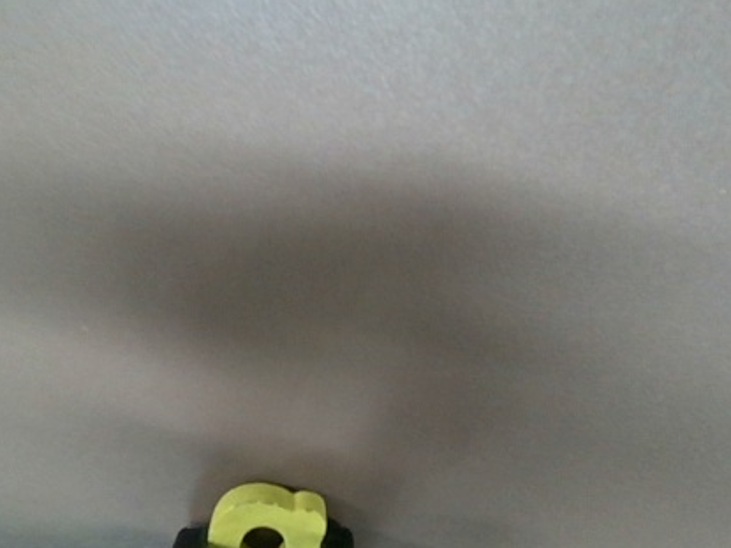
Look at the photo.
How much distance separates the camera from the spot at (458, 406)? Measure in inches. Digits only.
5.8
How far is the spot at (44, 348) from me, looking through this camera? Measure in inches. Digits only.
5.5
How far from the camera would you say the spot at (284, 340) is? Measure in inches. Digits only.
5.6
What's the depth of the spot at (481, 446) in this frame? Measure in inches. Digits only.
5.9
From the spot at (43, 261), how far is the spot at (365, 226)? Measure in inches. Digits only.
2.6
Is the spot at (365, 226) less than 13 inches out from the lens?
yes
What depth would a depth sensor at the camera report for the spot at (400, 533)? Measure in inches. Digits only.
6.1
